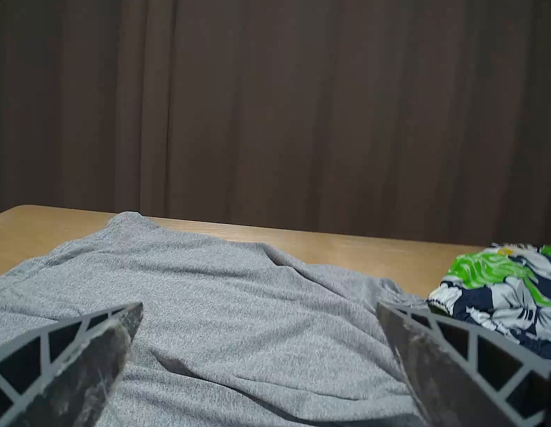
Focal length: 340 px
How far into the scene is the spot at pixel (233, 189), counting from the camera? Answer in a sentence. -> The distance between the camera and the spot at pixel (233, 189) comes out to 1.025m.
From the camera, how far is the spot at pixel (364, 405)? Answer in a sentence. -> Relative to the camera, the spot at pixel (364, 405) sits at a depth of 0.185m.
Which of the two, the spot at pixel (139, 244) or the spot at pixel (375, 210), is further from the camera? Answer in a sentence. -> Comparing the spot at pixel (139, 244) with the spot at pixel (375, 210), the object at greater depth is the spot at pixel (375, 210).
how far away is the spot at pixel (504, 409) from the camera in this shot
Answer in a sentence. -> The distance from the camera to the spot at pixel (504, 409) is 0.053m.
